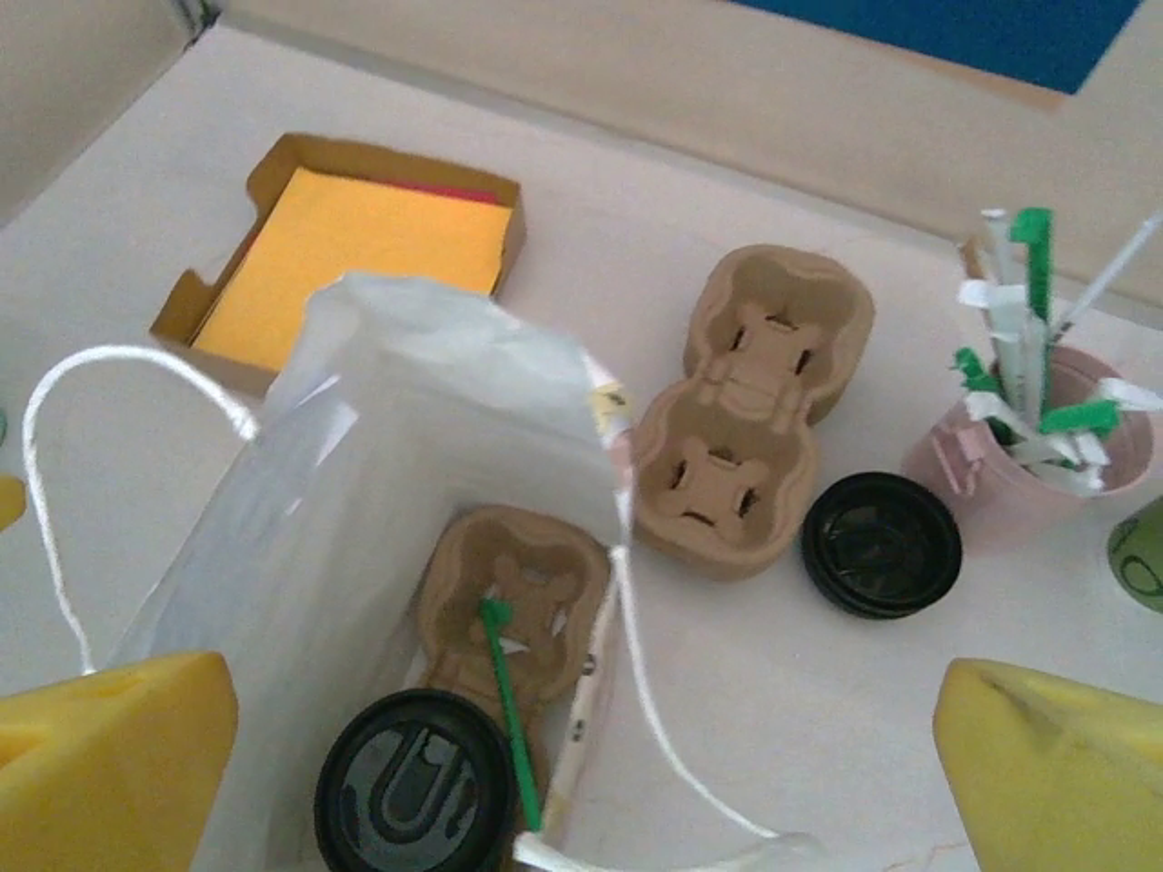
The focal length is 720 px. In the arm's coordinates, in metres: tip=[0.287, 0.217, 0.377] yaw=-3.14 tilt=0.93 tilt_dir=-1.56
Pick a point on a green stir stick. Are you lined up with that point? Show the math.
Green stir stick: pixel (495, 613)
Spot straight below the gripper: (586, 739)
Offset right in the image ~ -0.058 m
Offset up in the image ~ 0.087 m
Image right, in the arm's axes = (cos(yaw), sin(yaw)) = (cos(-3.14), sin(-3.14)) = (-1.000, -0.002)
Image up, in the arm's axes = (-sin(yaw), cos(yaw)) = (0.002, -1.000)
Move = offset right * image right + offset up * image up = -0.058 * (-1.000, -0.002) + 0.087 * (0.002, -1.000) = (0.058, -0.087) m
New position = tip + move = (0.287, 0.217) + (0.058, -0.087) = (0.345, 0.130) m
Distance to move = sqrt(0.058**2 + (-0.087)**2) = 0.105 m
Lined up (within 0.02 m)? 0.105 >= 0.02, so no
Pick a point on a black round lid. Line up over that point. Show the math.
Black round lid: pixel (882, 540)
Spot straight below the gripper: (586, 739)
Offset right in the image ~ 0.186 m
Offset up in the image ~ 0.131 m
Image right, in the arm's axes = (cos(yaw), sin(yaw)) = (cos(-3.14), sin(-3.14)) = (-1.000, -0.002)
Image up, in the arm's axes = (-sin(yaw), cos(yaw)) = (0.002, -1.000)
Move = offset right * image right + offset up * image up = 0.186 * (-1.000, -0.002) + 0.131 * (0.002, -1.000) = (-0.186, -0.131) m
New position = tip + move = (0.287, 0.217) + (-0.186, -0.131) = (0.101, 0.086) m
Distance to move = sqrt((-0.186)**2 + (-0.131)**2) = 0.228 m
Already lined up (within 0.02 m)? 0.228 >= 0.02, so no
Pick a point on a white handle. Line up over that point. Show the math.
White handle: pixel (237, 413)
Spot straight below the gripper: (586, 739)
Offset right in the image ~ -0.108 m
Offset up in the image ~ 0.090 m
Image right, in the arm's axes = (cos(yaw), sin(yaw)) = (cos(-3.14), sin(-3.14)) = (-1.000, -0.002)
Image up, in the arm's axes = (-sin(yaw), cos(yaw)) = (0.002, -1.000)
Move = offset right * image right + offset up * image up = -0.108 * (-1.000, -0.002) + 0.090 * (0.002, -1.000) = (0.108, -0.090) m
New position = tip + move = (0.287, 0.217) + (0.108, -0.090) = (0.395, 0.127) m
Distance to move = sqrt(0.108**2 + (-0.090)**2) = 0.141 m
Already lined up (within 0.02 m)? 0.141 >= 0.02, so no
